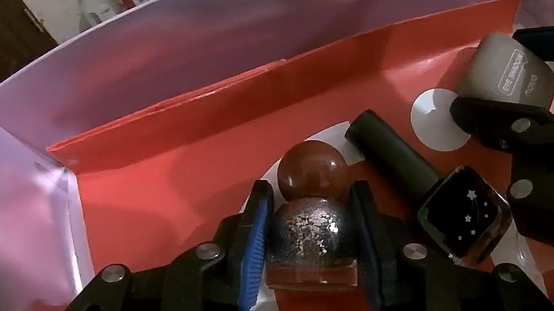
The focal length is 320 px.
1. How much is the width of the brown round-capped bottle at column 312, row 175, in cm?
2.4 cm
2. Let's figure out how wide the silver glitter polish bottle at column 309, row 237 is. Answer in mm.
25 mm
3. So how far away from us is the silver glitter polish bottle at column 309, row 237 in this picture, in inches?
3.6 in
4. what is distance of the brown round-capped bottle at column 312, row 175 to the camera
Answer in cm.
10.9 cm
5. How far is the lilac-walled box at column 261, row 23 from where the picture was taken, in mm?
115 mm
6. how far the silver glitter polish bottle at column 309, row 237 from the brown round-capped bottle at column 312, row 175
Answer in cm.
2.3 cm
